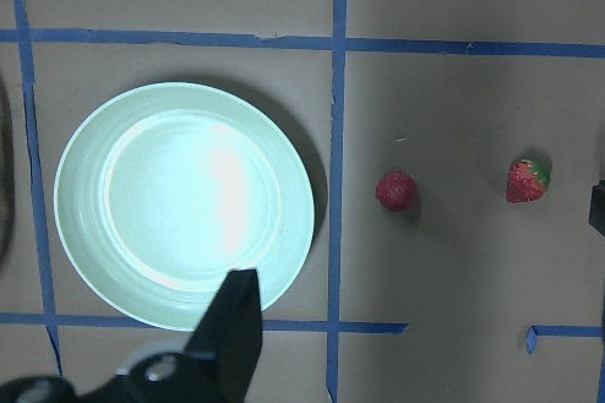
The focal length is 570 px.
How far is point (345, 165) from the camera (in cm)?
45.4
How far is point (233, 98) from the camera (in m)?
0.42
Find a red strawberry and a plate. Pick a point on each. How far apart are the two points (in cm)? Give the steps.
Red strawberry: pixel (528, 177), depth ≈ 43.0 cm
Plate: pixel (181, 186), depth ≈ 45.0 cm
Difference across the image ≈ 26.8 cm
Depth difference = 45.0 - 43.0 = 2.0 cm
Straight-line distance = sqrt(difference across the image^2 + depth difference^2) = sqrt(26.8^2 + 2.0^2) = 26.9 cm
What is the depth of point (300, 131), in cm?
44.8
